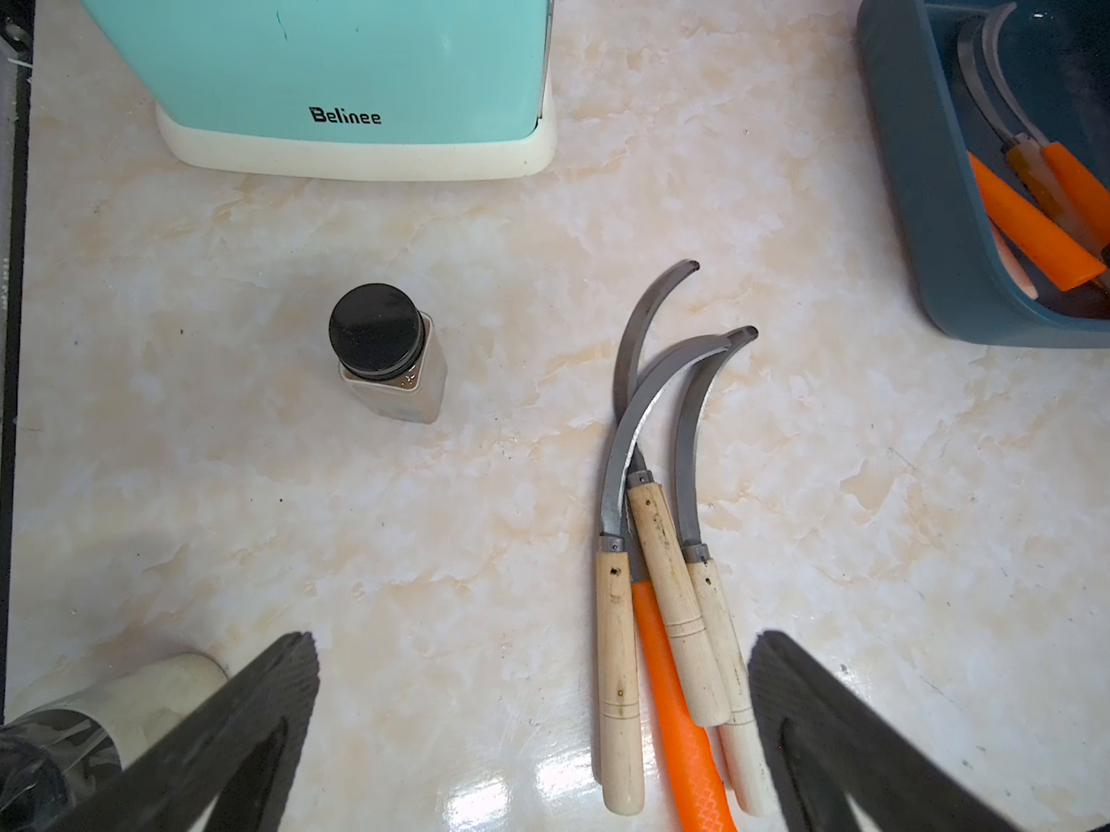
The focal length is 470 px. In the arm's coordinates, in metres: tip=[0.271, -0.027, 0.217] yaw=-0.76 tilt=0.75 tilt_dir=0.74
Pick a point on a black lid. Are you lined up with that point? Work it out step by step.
Black lid: at (386, 352)
Spot straight below the gripper: (507, 581)
Offset right in the picture ≈ -0.058 m
Offset up in the picture ≈ 0.101 m
Picture right, in the arm's axes = (cos(yaw), sin(yaw)) = (cos(-0.76), sin(-0.76)) = (0.725, -0.689)
Picture up, in the arm's axes = (-sin(yaw), cos(yaw)) = (0.689, 0.725)
Move = offset right · picture right + offset up · picture up = -0.058 · (0.725, -0.689) + 0.101 · (0.689, 0.725) = (0.028, 0.113) m
Target = tip + move = (0.271, -0.027) + (0.028, 0.113) = (0.299, 0.086) m
Distance to move = √(0.028² + 0.113²) = 0.116 m
Lined up (within 0.02 m)? 0.116 ≥ 0.02, so no
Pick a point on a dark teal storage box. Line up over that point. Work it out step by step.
Dark teal storage box: at (916, 217)
Spot straight below the gripper: (507, 581)
Offset right in the picture ≈ 0.306 m
Offset up in the picture ≈ 0.241 m
Picture right, in the arm's axes = (cos(yaw), sin(yaw)) = (cos(-0.76), sin(-0.76)) = (0.725, -0.689)
Picture up, in the arm's axes = (-sin(yaw), cos(yaw)) = (0.689, 0.725)
Move = offset right · picture right + offset up · picture up = 0.306 · (0.725, -0.689) + 0.241 · (0.689, 0.725) = (0.388, -0.036) m
Target = tip + move = (0.271, -0.027) + (0.388, -0.036) = (0.659, -0.063) m
Distance to move = √(0.388² + (-0.036)²) = 0.390 m
Lined up to begin with (within 0.02 m)? 0.390 ≥ 0.02, so no
